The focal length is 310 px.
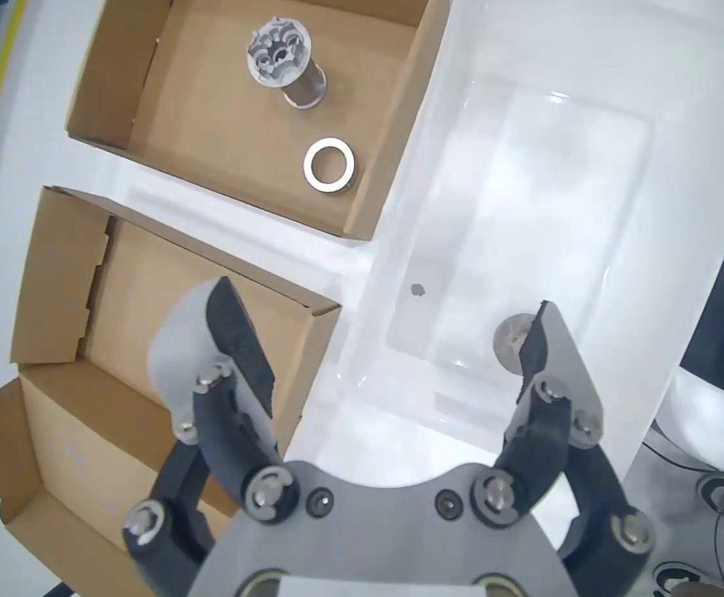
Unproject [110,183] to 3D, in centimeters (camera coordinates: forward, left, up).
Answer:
(34.4, 29.3, 13.3)

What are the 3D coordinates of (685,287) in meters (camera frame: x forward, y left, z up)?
(0.239, -0.271, 0.009)

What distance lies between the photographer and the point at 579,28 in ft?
0.76

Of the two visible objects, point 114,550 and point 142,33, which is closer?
point 142,33

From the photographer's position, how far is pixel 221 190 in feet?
0.96

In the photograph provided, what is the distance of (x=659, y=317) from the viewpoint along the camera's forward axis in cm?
24.6

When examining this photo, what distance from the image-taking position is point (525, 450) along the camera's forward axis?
0.07 m

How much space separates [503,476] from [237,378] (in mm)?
69

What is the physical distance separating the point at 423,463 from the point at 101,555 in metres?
0.42

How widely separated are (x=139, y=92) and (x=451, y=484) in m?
0.45

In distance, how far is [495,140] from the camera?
0.26m

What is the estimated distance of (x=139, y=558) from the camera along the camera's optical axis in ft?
0.21

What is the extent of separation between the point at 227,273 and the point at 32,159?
358mm

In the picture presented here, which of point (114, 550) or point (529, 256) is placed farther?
point (114, 550)

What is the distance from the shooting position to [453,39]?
0.25 meters

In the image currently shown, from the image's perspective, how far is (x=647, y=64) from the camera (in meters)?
0.22

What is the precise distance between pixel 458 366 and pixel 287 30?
0.32 metres

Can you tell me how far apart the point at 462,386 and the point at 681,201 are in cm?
24.1

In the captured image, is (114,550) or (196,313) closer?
(196,313)

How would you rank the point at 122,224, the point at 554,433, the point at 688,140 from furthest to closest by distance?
the point at 122,224
the point at 688,140
the point at 554,433

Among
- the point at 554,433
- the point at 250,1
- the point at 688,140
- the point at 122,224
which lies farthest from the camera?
the point at 122,224

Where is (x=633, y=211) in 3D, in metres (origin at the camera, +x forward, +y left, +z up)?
(0.242, -0.226, 0.072)

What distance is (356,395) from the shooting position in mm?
309
